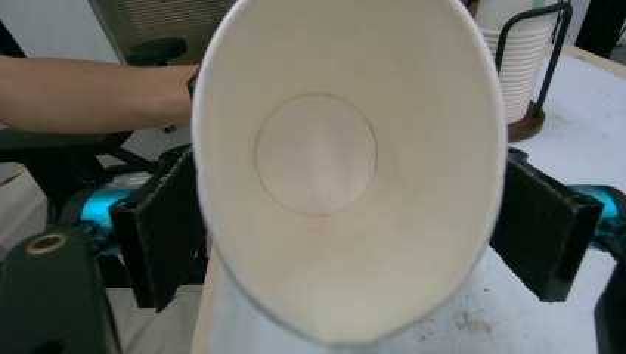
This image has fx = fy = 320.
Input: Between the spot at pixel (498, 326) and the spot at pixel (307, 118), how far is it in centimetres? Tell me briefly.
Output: About 18.3 cm, straight-line.
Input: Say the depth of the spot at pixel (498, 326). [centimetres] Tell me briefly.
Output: 20.0 cm.
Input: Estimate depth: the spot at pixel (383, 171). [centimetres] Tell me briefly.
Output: Roughly 11.9 cm from the viewpoint.
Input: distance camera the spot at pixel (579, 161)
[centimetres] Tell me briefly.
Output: Depth: 30.3 cm.
